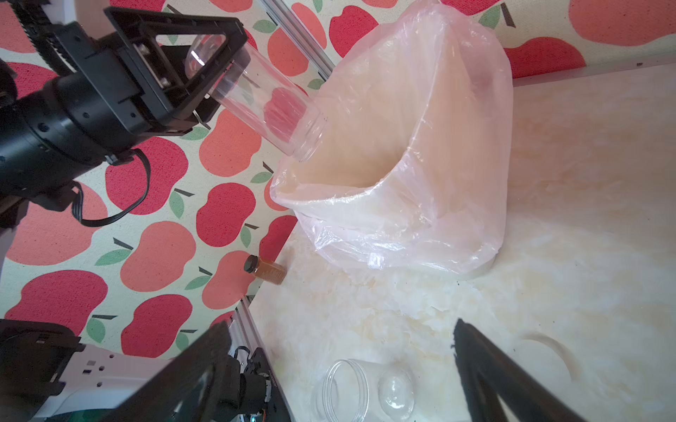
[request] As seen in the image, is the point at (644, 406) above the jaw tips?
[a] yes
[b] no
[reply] b
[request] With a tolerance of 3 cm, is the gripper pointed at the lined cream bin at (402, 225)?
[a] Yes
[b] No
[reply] b
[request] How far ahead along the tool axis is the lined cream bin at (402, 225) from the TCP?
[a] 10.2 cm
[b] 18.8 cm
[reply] a
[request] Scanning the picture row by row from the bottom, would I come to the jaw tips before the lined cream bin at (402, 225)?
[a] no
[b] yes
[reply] b
